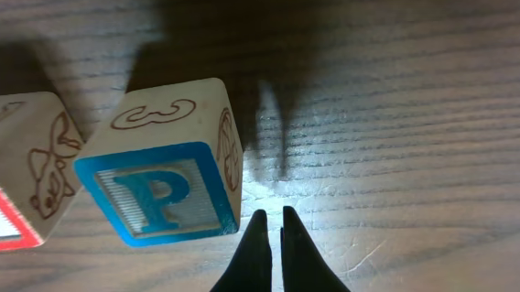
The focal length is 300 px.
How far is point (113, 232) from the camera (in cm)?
11.8
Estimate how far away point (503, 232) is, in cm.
12.4
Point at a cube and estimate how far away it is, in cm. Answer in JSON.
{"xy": [158, 160], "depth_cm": 6.3}
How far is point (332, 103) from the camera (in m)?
0.089
